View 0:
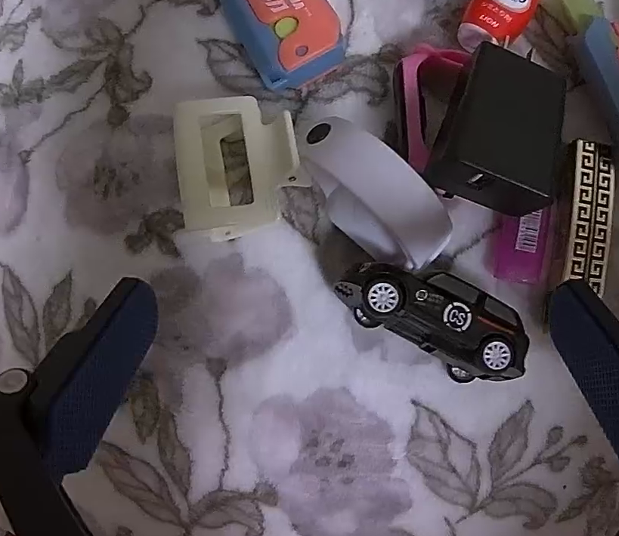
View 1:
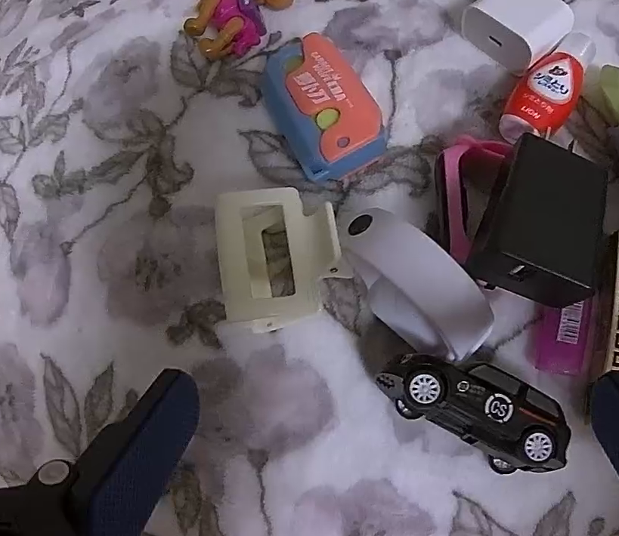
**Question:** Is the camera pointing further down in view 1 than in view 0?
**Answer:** no

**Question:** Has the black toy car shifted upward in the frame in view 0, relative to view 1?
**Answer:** yes

